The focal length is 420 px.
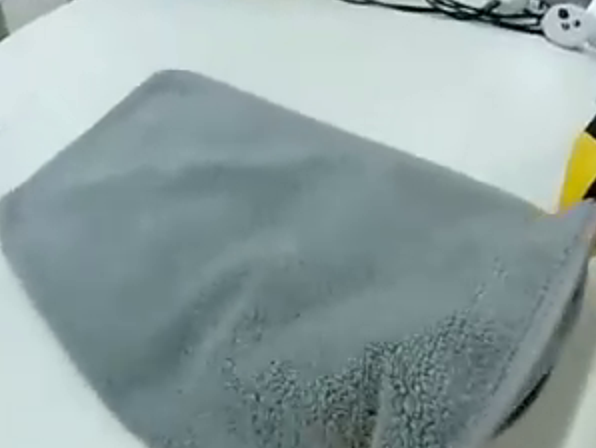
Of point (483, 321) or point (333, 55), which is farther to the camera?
point (333, 55)

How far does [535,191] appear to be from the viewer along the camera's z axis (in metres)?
0.24

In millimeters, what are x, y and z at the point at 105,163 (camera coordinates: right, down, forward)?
(-145, -48, 291)

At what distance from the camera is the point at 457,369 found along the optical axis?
0.11 metres

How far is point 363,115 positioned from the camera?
314 mm

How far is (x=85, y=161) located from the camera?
30.2cm

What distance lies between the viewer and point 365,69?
14.64 inches

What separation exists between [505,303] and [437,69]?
0.31 metres

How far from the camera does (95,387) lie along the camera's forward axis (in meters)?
0.18

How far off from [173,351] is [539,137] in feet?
0.96

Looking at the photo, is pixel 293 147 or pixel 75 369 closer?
pixel 75 369

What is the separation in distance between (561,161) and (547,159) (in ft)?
0.04

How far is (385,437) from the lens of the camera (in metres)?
0.10

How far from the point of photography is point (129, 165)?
11.07 inches

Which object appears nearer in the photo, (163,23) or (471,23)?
(471,23)

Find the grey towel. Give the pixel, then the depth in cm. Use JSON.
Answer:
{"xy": [269, 279], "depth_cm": 19.3}

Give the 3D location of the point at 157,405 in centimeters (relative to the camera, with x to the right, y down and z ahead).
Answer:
(-6.2, 7.0, 15.8)
